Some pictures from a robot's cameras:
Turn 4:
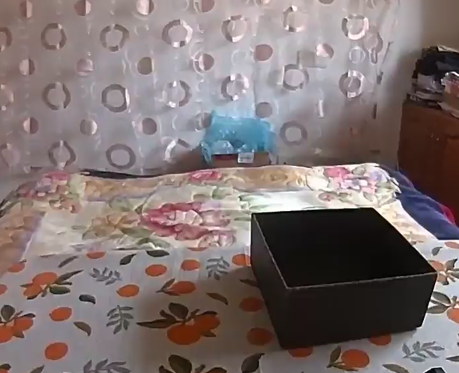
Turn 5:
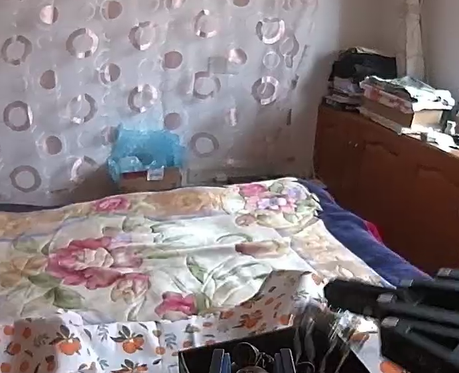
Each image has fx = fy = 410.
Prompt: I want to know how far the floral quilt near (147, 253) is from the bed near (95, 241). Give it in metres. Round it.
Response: 0.2m.

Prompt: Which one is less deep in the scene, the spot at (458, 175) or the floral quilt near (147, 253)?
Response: The floral quilt near (147, 253).

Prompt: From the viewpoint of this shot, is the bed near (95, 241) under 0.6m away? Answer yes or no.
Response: No.

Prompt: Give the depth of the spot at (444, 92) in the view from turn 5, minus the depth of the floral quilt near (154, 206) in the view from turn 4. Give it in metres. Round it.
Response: 0.4m.

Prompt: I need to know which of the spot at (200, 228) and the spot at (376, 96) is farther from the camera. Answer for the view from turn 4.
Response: The spot at (376, 96).

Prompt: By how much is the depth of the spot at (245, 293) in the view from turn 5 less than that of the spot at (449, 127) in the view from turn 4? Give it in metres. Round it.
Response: 0.9m.

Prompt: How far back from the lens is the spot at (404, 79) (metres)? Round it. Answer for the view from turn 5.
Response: 1.8m.

